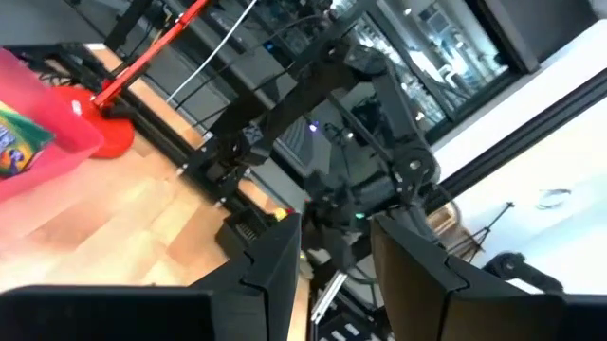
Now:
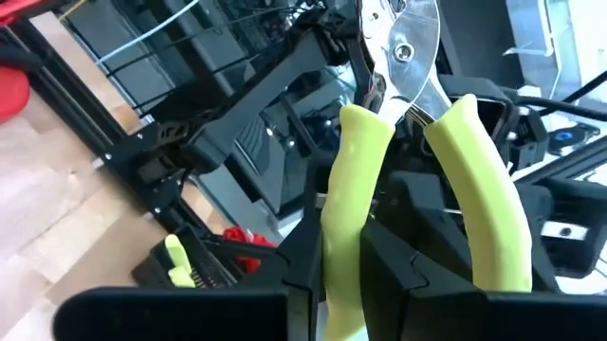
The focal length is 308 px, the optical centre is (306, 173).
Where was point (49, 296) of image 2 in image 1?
[167, 253]
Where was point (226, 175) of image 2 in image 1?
[278, 171]
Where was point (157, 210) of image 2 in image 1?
[223, 199]
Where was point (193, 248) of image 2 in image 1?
[255, 224]
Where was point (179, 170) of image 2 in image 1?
[234, 168]
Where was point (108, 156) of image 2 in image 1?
[185, 166]
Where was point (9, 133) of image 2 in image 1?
[128, 159]
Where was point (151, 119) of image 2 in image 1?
[210, 135]
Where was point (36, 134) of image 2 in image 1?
[141, 158]
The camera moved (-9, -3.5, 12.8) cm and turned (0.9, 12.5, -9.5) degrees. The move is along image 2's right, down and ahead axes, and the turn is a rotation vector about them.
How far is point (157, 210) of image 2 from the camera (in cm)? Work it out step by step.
Match in image 1: (223, 199)
Lens distortion: small
Without the rotation = (223, 199) rotated by (-0.9, -12.5, 9.5) degrees = (141, 185)
Shift in y = 185 - 210 = -25 px
Pixels from centre = 185 - 173 = 12 px
Depth = (focal length × move down - pixels from centre × move ahead) / shift = (308 × (-3.5) - 12 × 12.8) / (-25) = (-1078 - 153.6) / (-25) = -1231.6 / (-25) = 49.3 cm
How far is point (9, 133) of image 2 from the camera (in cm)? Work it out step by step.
Match in image 1: (128, 159)
Lens distortion: small
Without the rotation = (128, 159) rotated by (-0.9, -12.5, 9.5) degrees = (30, 121)
Shift in x = 30 - 9 = 21 px
Pixels from centre = 30 - 306 = -276 px
Depth = (focal length × move right - pixels from centre × move ahead) / shift = (308 × (-9) - (-276) × 12.8) / 21 = (-2772 - (-3532.8)) / 21 = 760.8 / 21 = 36.2 cm
